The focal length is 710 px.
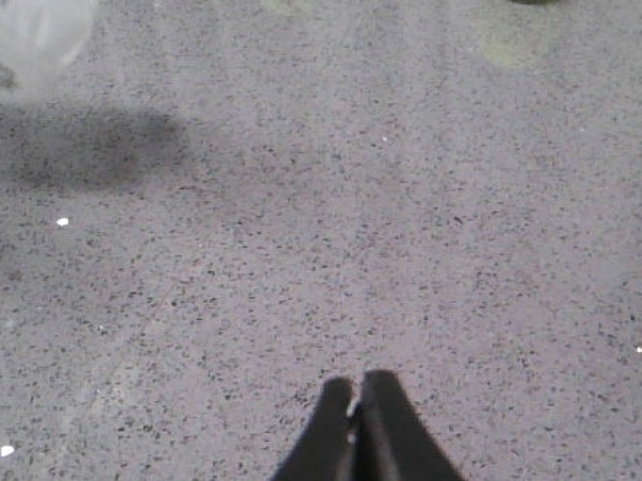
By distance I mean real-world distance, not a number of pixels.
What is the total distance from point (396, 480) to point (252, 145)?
363 millimetres

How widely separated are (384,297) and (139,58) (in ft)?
0.889

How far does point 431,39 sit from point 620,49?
131mm

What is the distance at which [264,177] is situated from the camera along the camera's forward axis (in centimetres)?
41.0

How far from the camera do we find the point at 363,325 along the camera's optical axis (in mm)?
333

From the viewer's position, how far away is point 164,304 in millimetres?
348

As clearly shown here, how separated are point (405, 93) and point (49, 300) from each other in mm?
248

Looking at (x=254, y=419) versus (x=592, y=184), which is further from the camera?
(x=592, y=184)

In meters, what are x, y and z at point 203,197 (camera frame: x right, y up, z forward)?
(-0.065, 0.024, 0.400)

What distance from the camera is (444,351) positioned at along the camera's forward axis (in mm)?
321

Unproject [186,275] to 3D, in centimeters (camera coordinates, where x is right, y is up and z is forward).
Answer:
(-6.7, -1.8, 36.0)

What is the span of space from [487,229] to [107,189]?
0.212 m

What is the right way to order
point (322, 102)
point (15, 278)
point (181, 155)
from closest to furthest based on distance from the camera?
point (15, 278) < point (181, 155) < point (322, 102)

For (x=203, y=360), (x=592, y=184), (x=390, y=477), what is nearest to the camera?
(x=390, y=477)

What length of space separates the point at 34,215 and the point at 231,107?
13.6 centimetres

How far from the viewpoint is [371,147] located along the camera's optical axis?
0.425 metres

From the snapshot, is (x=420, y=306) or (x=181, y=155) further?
(x=181, y=155)

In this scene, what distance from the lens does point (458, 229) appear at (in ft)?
1.224

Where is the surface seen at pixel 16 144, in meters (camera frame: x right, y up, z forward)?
(-0.182, 0.058, 0.440)

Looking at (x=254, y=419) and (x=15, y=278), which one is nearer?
(x=254, y=419)

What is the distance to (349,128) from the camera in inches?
17.26

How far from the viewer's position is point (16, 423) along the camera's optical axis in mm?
307

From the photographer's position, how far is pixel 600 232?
0.366 m
